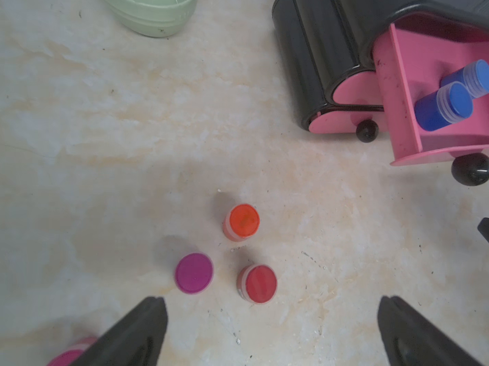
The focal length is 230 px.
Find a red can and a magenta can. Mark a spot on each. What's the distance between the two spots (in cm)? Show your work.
Red can: pixel (258, 283), depth ≈ 20.9 cm
Magenta can: pixel (193, 272), depth ≈ 19.5 cm
Difference in the image plane ≈ 5.6 cm
Depth difference = 20.9 − 19.5 = 1.4 cm
Distance = √(difference in the image plane² + depth difference²) = √(5.6² + 1.4²) = 5.8 cm
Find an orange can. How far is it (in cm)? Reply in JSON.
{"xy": [242, 221], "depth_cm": 22.3}
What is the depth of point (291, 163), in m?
0.30
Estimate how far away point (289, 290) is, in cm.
24.7
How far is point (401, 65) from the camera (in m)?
0.19
